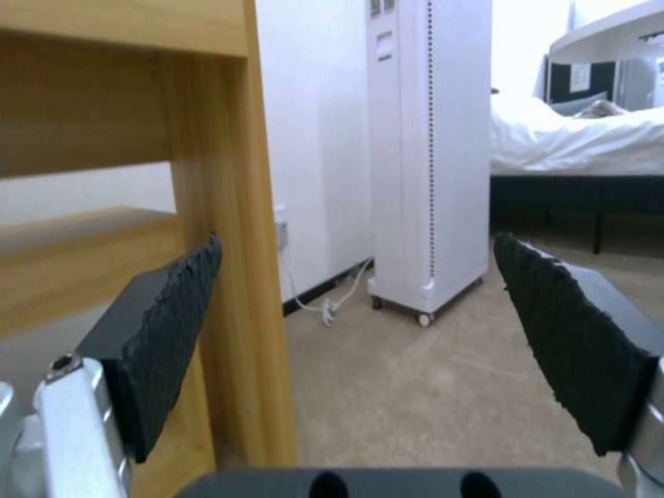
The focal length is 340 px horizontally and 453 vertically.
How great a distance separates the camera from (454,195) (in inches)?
49.08

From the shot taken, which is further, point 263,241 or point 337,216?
point 337,216

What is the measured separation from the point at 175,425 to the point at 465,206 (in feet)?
3.70

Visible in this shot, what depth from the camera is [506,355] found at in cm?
105.8

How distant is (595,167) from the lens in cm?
161.9

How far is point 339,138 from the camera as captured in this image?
5.274 feet

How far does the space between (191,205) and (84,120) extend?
0.807 ft

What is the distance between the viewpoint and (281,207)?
139.3cm

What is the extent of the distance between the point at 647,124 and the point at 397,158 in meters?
1.22

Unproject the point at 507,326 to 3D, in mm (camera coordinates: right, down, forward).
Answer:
(631, 221, 1199)

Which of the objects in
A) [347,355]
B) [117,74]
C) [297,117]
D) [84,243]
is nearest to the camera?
[84,243]

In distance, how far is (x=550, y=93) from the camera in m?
3.98

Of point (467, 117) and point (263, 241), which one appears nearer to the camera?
point (263, 241)

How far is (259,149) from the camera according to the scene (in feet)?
1.82

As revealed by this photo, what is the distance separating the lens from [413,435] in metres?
0.82

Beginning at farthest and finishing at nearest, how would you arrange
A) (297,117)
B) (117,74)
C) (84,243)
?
(297,117) > (117,74) > (84,243)

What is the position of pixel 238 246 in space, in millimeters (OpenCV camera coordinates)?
(-179, 1, 641)

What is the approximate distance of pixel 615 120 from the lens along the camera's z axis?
61.76 inches

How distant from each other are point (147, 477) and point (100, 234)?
1.252 feet

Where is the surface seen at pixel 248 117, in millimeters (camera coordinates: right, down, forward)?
(-138, -157, 549)

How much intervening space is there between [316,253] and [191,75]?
96.3 cm

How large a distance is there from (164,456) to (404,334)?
0.82 m

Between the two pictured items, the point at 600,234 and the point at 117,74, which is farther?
the point at 600,234
